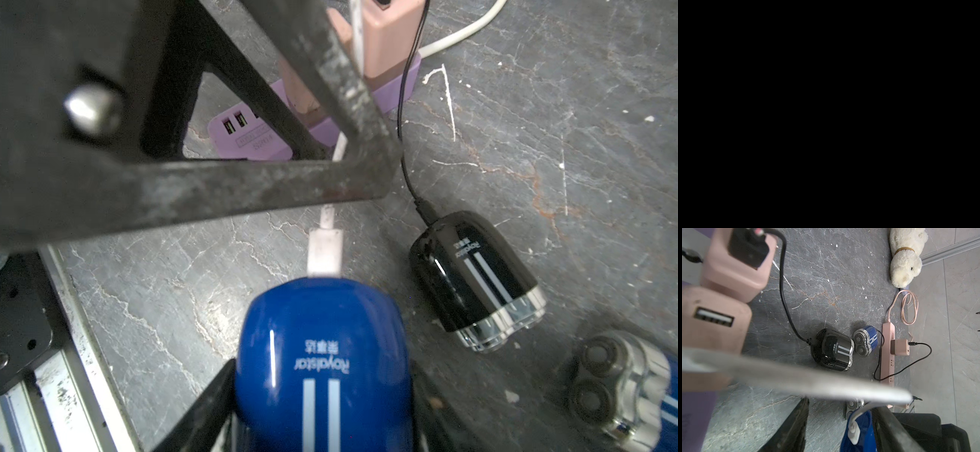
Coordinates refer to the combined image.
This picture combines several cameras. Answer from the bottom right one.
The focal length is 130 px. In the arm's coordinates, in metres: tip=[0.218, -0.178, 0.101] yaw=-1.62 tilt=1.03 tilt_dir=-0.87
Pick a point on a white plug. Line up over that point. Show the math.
White plug: at (853, 434)
Going straight down, the gripper lands at: (783, 387)
Offset right in the picture ~ 0.011 m
Offset up in the picture ~ -0.021 m
Picture right, in the arm's axes = (cos(yaw), sin(yaw)) = (cos(-1.62), sin(-1.62)) = (-0.049, -0.999)
Picture up, in the arm's axes = (-sin(yaw), cos(yaw)) = (0.999, -0.049)
Move = offset right * picture right + offset up * picture up = 0.011 * (-0.049, -0.999) + (-0.021) * (0.999, -0.049) = (-0.022, -0.010) m
New position = tip + move = (0.218, -0.178) + (-0.022, -0.010) = (0.196, -0.188) m
Length of the move = sqrt((-0.022)**2 + (-0.010)**2) = 0.024 m
Lined up before moving (within 0.02 m)? 0.024 >= 0.02, so no
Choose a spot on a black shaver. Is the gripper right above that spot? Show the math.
Black shaver: at (832, 350)
Going straight down, the gripper lands at: (783, 387)
Offset right in the picture ~ 0.051 m
Offset up in the picture ~ 0.043 m
Picture right, in the arm's axes = (cos(yaw), sin(yaw)) = (cos(-1.62), sin(-1.62)) = (-0.049, -0.999)
Picture up, in the arm's axes = (-sin(yaw), cos(yaw)) = (0.999, -0.049)
Move = offset right * picture right + offset up * picture up = 0.051 * (-0.049, -0.999) + 0.043 * (0.999, -0.049) = (0.040, -0.053) m
New position = tip + move = (0.218, -0.178) + (0.040, -0.053) = (0.258, -0.231) m
Length of the move = sqrt(0.040**2 + (-0.053)**2) = 0.066 m
Lined up (within 0.02 m)? 0.066 >= 0.02, so no
